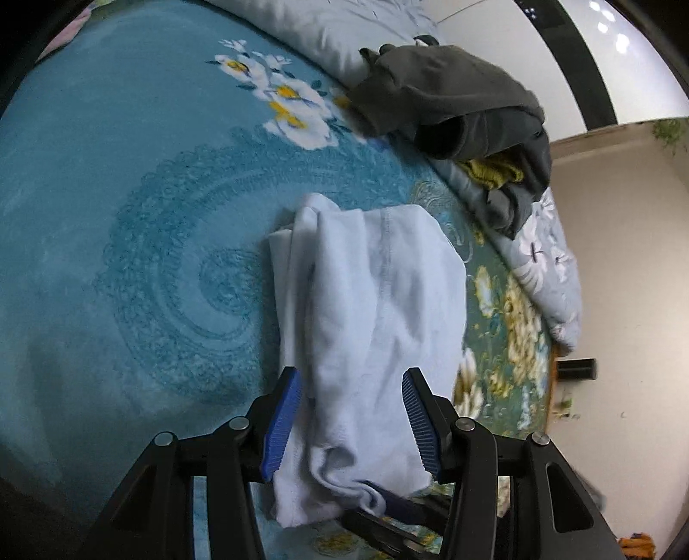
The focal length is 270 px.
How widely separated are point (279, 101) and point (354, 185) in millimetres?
115

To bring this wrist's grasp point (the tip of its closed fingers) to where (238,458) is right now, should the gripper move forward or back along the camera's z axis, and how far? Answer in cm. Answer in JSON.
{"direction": "back", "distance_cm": 7.0}

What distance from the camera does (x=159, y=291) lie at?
127 millimetres

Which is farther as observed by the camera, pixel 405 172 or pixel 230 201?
pixel 405 172

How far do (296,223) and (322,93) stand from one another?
0.627 feet

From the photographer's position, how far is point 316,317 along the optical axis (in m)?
0.15

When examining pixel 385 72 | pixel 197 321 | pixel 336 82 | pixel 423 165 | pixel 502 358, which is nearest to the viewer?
pixel 197 321

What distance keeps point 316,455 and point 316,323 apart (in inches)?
3.17

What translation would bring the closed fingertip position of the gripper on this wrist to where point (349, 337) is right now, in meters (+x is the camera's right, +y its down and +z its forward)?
(0.002, -0.012, 0.016)

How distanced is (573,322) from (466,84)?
0.89 m

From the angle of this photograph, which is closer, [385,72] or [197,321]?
[197,321]

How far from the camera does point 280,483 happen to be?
13.1 centimetres

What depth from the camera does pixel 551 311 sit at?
23.07 inches

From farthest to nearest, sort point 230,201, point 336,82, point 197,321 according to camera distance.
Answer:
point 336,82 → point 230,201 → point 197,321

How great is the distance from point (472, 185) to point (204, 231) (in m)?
0.36

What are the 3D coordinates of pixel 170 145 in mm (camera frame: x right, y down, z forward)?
(-126, -109, 135)

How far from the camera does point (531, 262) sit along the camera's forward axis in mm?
460

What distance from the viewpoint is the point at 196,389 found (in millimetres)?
130

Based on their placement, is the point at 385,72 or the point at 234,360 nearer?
the point at 234,360

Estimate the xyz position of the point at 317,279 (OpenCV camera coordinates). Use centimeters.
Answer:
(-1.7, -1.0, 15.0)

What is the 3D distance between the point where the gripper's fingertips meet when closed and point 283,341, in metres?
0.05

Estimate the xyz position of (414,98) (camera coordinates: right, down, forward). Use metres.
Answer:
(0.068, -0.199, 0.204)

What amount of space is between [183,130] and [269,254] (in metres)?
0.12

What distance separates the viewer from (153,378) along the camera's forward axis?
116 millimetres

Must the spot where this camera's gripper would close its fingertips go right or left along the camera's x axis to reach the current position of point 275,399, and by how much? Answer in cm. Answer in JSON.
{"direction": "left", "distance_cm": 2.7}

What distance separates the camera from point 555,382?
735mm

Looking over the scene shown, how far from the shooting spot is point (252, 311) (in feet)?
0.53
